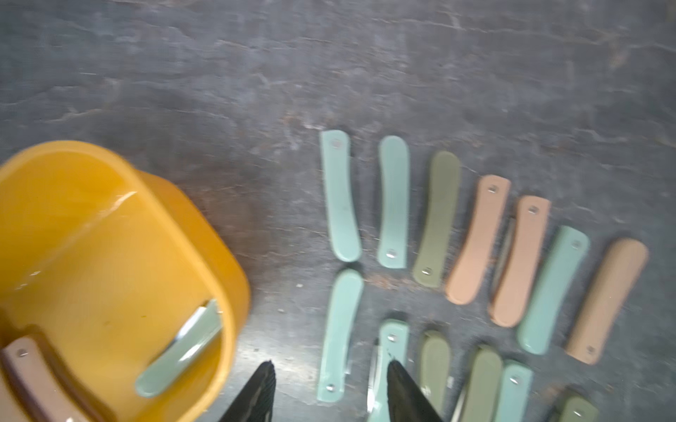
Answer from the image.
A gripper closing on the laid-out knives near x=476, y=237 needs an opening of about 0.022m.
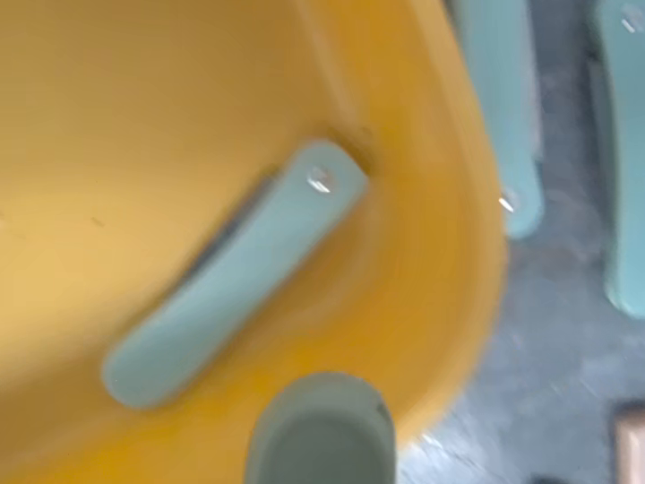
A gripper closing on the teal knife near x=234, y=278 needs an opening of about 0.024m.
